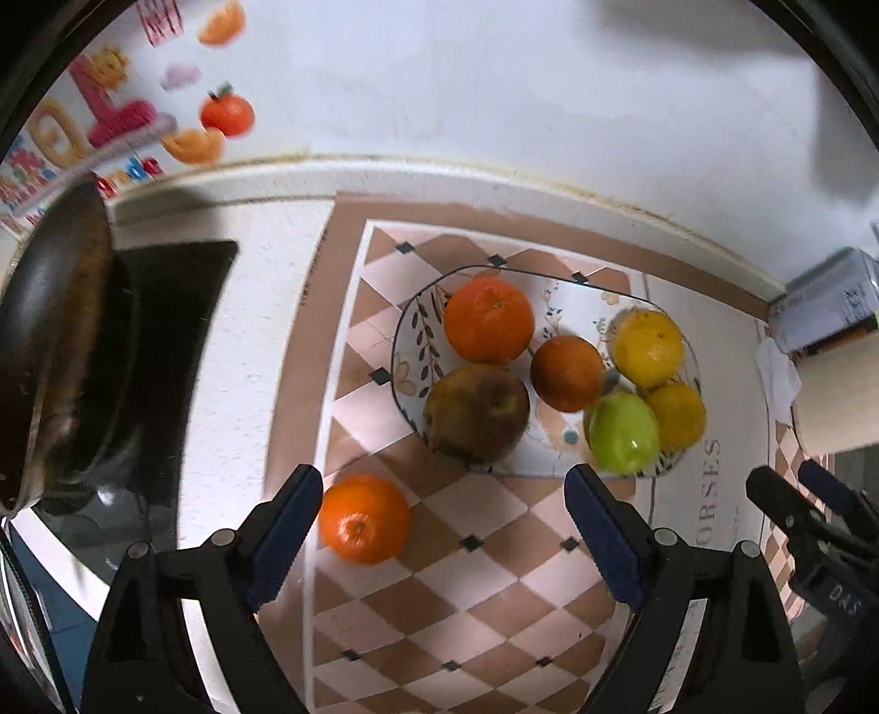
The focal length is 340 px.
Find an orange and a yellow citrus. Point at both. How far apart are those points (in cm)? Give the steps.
Orange: at (489, 316), depth ≈ 21.6 cm
Yellow citrus: at (648, 343), depth ≈ 22.0 cm
Gap in the image plane ≈ 12.5 cm
Depth gap = 22.0 − 21.6 = 0.4 cm
Straight-line distance = √(gap in the image plane² + depth gap²) = √(12.5² + 0.4²) = 12.5 cm
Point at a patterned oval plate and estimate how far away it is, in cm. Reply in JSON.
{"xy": [554, 445], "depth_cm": 24.6}
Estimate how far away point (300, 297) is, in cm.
26.9
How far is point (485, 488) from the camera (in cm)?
24.5
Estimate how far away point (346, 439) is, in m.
0.246
